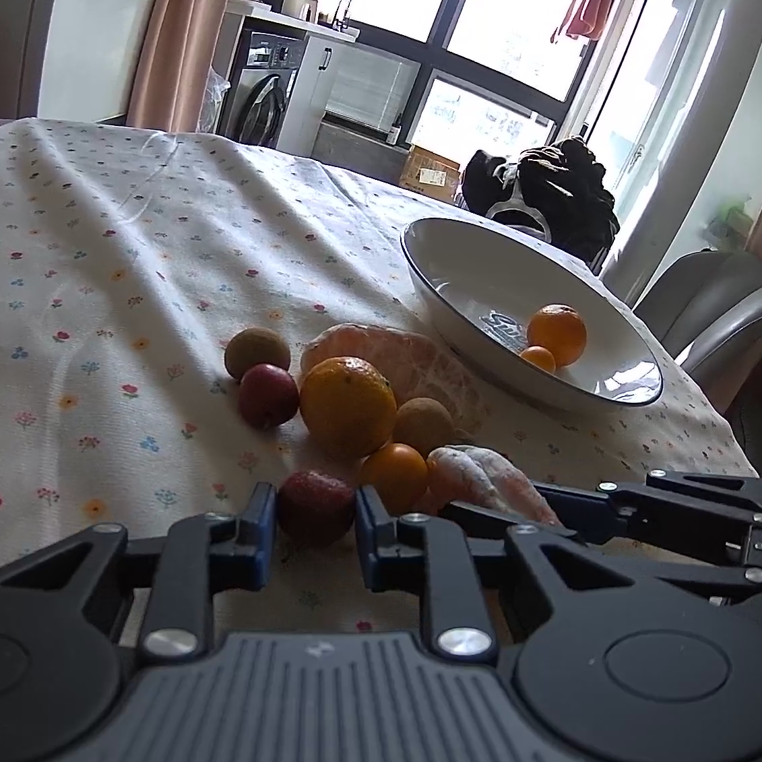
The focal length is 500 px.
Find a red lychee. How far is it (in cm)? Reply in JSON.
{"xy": [317, 507], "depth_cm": 13.7}
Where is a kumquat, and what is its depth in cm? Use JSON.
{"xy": [395, 475], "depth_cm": 17.7}
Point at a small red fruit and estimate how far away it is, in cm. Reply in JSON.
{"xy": [267, 394], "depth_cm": 19.2}
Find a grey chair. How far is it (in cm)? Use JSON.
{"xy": [721, 305], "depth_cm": 90.1}
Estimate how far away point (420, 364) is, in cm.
24.0
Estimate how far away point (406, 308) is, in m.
0.300
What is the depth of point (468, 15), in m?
2.122
